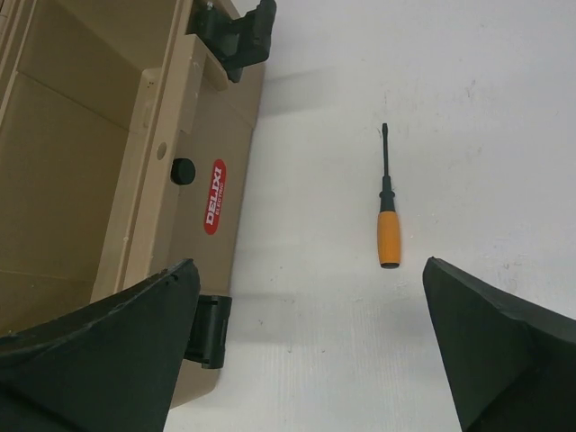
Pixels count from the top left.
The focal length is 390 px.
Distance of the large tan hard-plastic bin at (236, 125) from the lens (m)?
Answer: 0.436 m
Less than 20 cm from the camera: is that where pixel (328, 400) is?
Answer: no
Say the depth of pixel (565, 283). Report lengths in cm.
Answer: 32.2 cm
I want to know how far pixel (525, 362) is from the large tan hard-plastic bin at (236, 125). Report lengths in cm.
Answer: 39.7 cm
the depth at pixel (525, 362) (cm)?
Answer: 7.7 cm
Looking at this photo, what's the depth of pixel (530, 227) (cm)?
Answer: 34.3 cm
